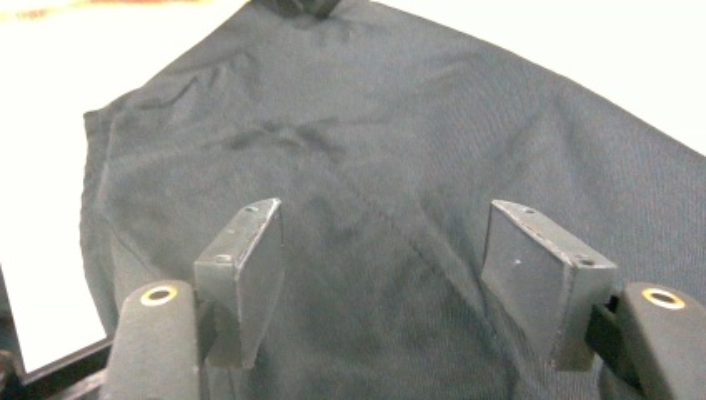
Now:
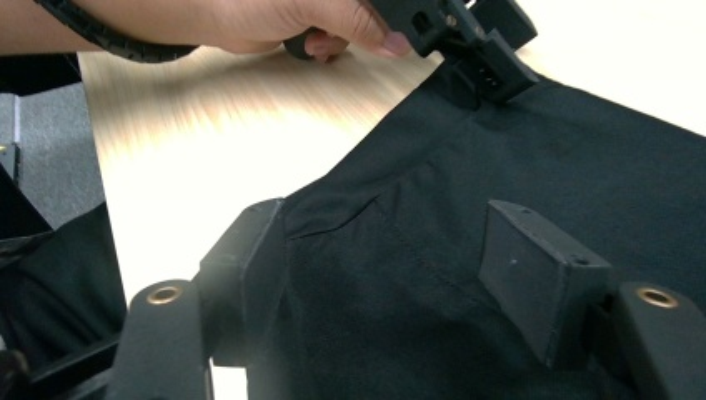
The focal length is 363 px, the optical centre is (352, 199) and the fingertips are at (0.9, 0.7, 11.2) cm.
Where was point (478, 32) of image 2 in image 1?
out of view
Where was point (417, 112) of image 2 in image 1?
[244, 18]
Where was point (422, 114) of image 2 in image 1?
[248, 20]
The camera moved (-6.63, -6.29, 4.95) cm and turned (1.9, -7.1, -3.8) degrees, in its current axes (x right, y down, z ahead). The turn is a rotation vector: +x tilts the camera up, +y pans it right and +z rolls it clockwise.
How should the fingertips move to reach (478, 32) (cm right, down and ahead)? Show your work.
Same point in image 1: out of view, so can't triangulate
Estimated depth: about 17.0 cm
Right of the camera = (x - centre x) * depth / focal length = (478 - 352) * 17.0 / 363 = 5.9 cm
Down from the camera = (y - centre y) * depth / focal length = (32 - 199) * 17.0 / 363 = -7.8 cm
From the fingertips = (right, down, depth) - fingertips = (5.9, -7.8, 17.0) - (0.9, 0.7, 11.2) = (5.0, -8.5, 5.8) cm
Between the fingers? no
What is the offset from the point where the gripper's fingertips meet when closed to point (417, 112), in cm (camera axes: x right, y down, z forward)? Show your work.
Same point in image 1: (244, 18)
Lens distortion: small
Without the rotation = (244, 18) rotated by (-1.9, 7.1, 3.8) degrees = (304, 32)
Shift in x = 304 - 417 = -113 px
Pixels from centre = 304 - 352 = -48 px
Depth = (focal length * move right - pixels from centre * move ahead) / shift = (363 * (-6.63) - (-48) * 4.95) / (-113) = (-2406.69 - (-237.6)) / (-113) = -2169.09 / (-113) = 19.2 cm
Right of the camera = (x - centre x) * depth / focal length = (417 - 352) * 19.2 / 363 = 3.4 cm
Down from the camera = (y - centre y) * depth / focal length = (112 - 199) * 19.2 / 363 = -4.6 cm
From the fingertips = (right, down, depth) - fingertips = (3.4, -4.6, 19.2) - (0.9, 0.7, 11.2) = (2.5, -5.3, 8.0) cm
Between the fingers? no
